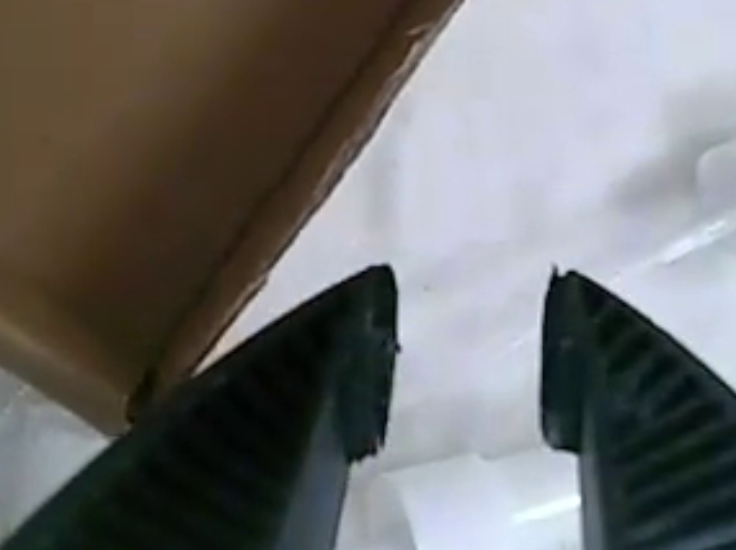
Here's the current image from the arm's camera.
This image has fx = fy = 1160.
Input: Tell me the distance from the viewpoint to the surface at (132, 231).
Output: 7.9 in
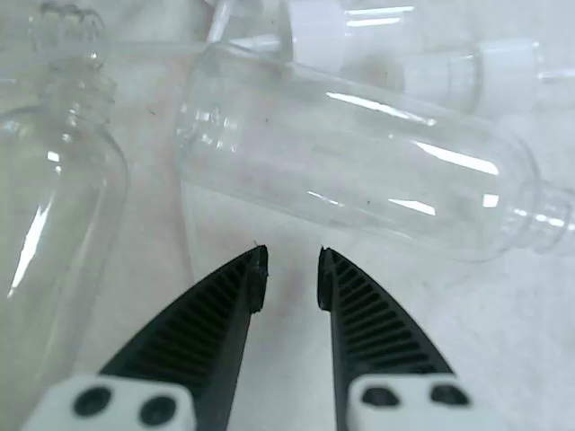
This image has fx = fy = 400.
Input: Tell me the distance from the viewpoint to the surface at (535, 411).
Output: 6.8 in
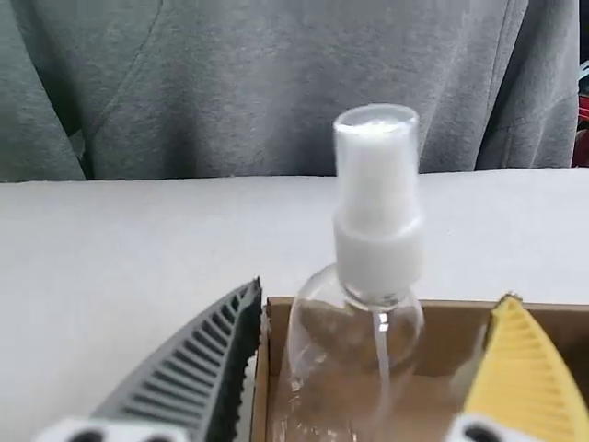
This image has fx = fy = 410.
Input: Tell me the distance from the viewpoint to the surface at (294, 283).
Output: 10.8 in
